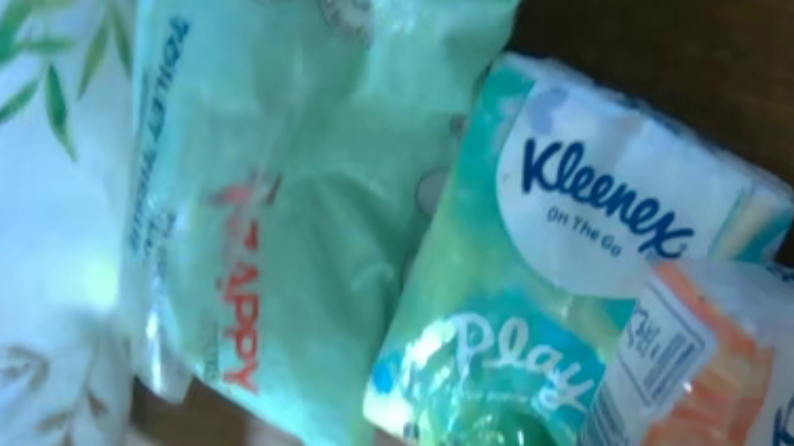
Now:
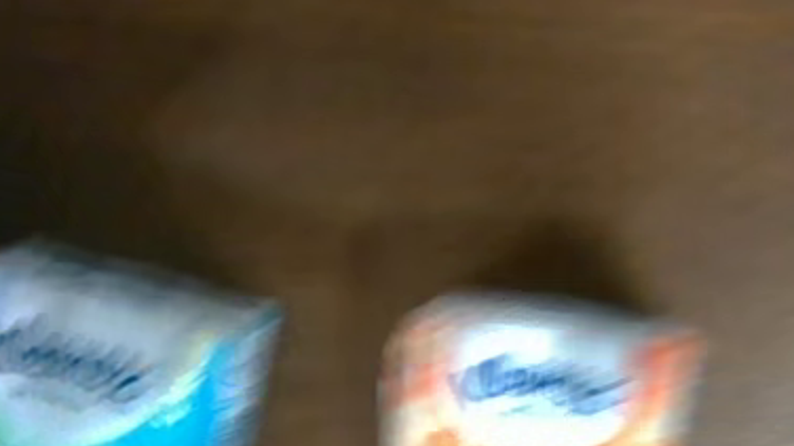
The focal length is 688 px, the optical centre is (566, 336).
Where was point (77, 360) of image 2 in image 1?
[619, 200]
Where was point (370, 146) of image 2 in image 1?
out of view
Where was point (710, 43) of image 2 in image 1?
out of view
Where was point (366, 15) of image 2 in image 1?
out of view
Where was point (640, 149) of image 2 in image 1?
out of view
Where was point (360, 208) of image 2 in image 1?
out of view
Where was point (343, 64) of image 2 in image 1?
out of view
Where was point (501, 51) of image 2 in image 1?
out of view
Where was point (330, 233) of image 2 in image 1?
out of view
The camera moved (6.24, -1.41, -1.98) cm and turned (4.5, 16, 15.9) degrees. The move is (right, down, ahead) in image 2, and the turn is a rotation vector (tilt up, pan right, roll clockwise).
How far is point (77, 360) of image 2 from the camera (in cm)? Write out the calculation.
In image 1: (619, 200)
Lens distortion: small
Corrected for the turn = (619, 200) rotated by (-4.5, -16, -15.9) degrees = (395, 270)
Disparity in x = 395 − 77 = 318 px
Pixels from centre = 395 − 566 = -171 px
Depth = (focal length × move right − pixels from centre × move ahead) / disparity = (688 × 6.24 − (-171) × (-1.98)) / 318 = (4293.12 − 338.58) / 318 = 3954.54 / 318 = 12.4 cm
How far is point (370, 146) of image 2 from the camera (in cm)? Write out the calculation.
In image 1: out of view, so can't triangulate
Depth by eye ≈ 14.3 cm
